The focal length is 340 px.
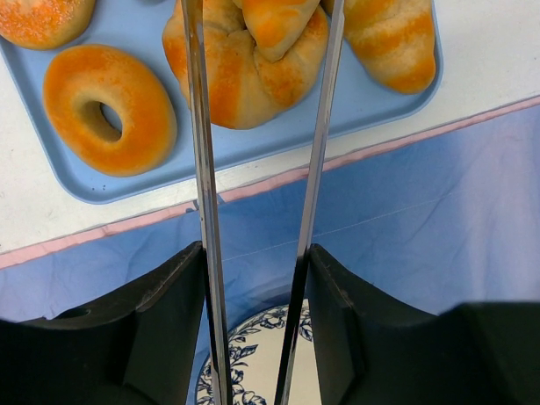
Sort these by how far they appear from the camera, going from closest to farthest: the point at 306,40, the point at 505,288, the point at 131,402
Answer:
the point at 131,402 → the point at 306,40 → the point at 505,288

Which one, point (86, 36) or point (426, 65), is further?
point (86, 36)

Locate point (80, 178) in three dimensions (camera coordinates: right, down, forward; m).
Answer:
(-0.156, -0.020, 0.281)

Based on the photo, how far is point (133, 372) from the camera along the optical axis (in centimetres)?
7.0

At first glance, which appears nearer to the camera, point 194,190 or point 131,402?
point 131,402

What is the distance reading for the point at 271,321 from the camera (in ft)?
0.958

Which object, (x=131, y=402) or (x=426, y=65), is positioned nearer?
(x=131, y=402)

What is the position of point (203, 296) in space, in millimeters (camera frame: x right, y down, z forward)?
(-27, 38, 138)

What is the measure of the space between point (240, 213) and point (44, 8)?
0.633 feet

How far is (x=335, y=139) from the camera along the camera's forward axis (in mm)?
268

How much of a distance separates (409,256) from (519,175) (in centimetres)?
10.5

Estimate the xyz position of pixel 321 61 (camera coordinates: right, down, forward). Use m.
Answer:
(0.036, -0.098, 0.239)

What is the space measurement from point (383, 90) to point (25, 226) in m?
0.317

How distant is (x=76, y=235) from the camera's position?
29.4 cm

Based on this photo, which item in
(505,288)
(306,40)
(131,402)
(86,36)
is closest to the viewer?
(131,402)

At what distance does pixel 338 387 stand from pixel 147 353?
0.046 metres

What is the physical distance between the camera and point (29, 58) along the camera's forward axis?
0.854 ft

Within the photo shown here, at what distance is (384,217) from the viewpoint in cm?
27.8

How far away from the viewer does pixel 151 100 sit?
0.235 metres

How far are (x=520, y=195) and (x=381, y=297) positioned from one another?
25.3 centimetres

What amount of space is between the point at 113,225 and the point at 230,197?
4.09 inches

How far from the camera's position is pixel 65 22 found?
0.762 ft

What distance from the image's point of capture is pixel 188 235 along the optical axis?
289 mm
